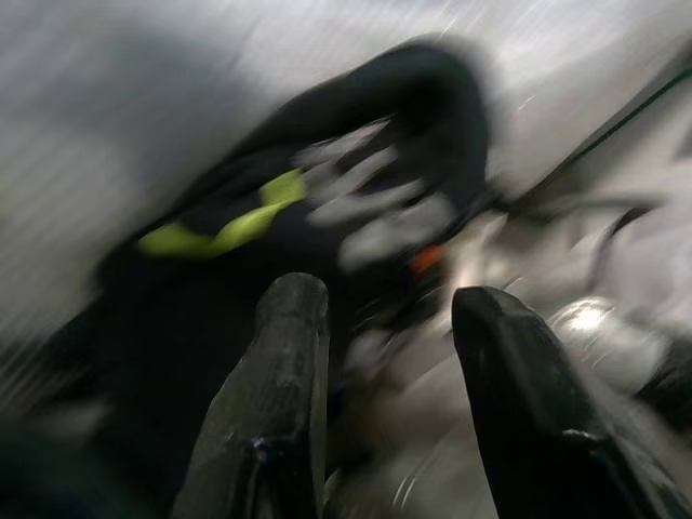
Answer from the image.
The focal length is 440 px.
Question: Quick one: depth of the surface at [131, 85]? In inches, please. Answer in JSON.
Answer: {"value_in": 5.9}

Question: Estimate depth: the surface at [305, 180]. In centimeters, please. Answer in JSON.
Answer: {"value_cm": 19.5}

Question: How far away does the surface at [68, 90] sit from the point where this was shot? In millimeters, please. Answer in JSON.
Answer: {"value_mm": 142}

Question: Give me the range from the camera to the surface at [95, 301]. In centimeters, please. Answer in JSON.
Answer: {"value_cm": 21.6}

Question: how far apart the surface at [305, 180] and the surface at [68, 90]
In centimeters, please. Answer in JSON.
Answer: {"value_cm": 9.1}

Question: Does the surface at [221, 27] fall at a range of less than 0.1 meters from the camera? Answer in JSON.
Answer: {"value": false}

